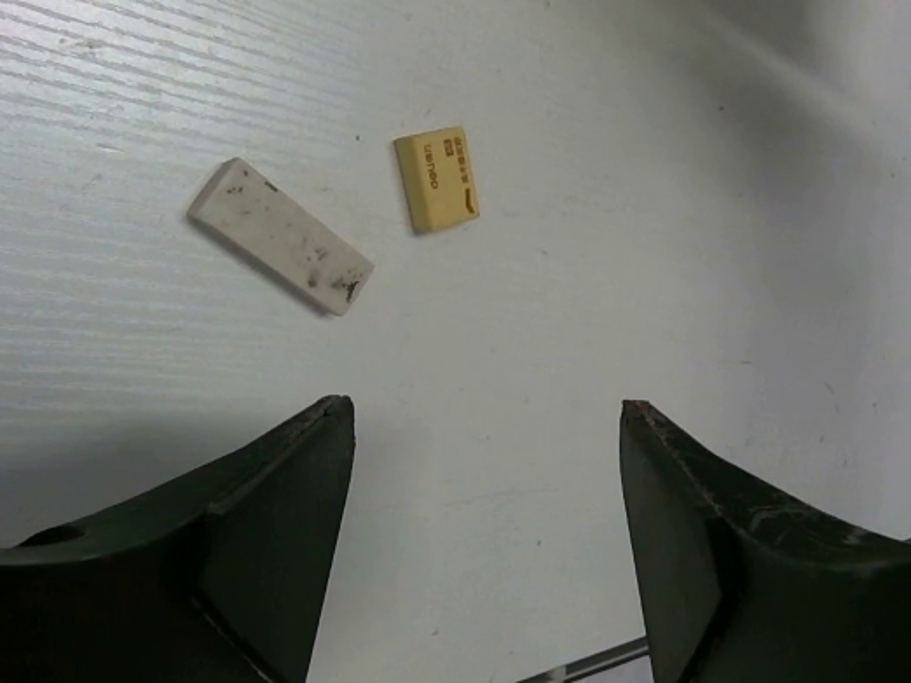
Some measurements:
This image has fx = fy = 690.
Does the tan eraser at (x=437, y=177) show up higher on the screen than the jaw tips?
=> Yes.
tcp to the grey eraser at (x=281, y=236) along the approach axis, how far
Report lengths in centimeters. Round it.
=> 7 cm forward.
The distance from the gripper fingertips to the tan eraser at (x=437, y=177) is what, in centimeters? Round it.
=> 11 cm from the fingertips.
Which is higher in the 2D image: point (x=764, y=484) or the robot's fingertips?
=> The robot's fingertips are higher in the 2D image.
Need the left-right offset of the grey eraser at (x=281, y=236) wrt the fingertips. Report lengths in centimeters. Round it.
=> It comes to 6 cm left.
